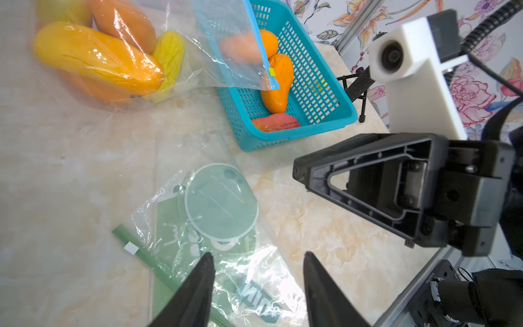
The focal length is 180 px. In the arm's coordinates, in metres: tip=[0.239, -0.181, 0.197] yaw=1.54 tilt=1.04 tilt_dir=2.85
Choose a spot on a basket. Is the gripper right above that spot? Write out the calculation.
Basket: pixel (320, 105)
Where the gripper would land: (203, 268)
Offset right in the image ≈ 0.214 m
Offset up in the image ≈ 0.310 m
Image right, in the arm's axes = (cos(yaw), sin(yaw)) = (cos(1.54), sin(1.54)) = (0.031, 1.000)
Image up, in the arm's axes = (-sin(yaw), cos(yaw)) = (-1.000, 0.031)
Move = offset right × image right + offset up × image up = 0.214 × (0.031, 1.000) + 0.310 × (-1.000, 0.031) = (-0.303, 0.224) m
New position = tip + move = (0.239, -0.181) + (-0.303, 0.224) = (-0.064, 0.043) m
Length of the move = √((-0.303)² + 0.224²) = 0.377 m
Lined up (within 0.02 m)? 0.377 ≥ 0.02, so no
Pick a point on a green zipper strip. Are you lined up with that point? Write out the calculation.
Green zipper strip: pixel (164, 273)
Where the gripper would land: (203, 268)
Offset right in the image ≈ -0.046 m
Offset up in the image ≈ -0.004 m
Image right, in the arm's axes = (cos(yaw), sin(yaw)) = (cos(1.54), sin(1.54)) = (0.031, 1.000)
Image up, in the arm's axes = (-sin(yaw), cos(yaw)) = (-1.000, 0.031)
Move = offset right × image right + offset up × image up = -0.046 × (0.031, 1.000) + (-0.004) × (-1.000, 0.031) = (0.003, -0.046) m
New position = tip + move = (0.239, -0.181) + (0.003, -0.046) = (0.242, -0.227) m
Length of the move = √(0.003² + (-0.046)²) = 0.046 m
Lined up (within 0.02 m)? 0.046 ≥ 0.02, so no
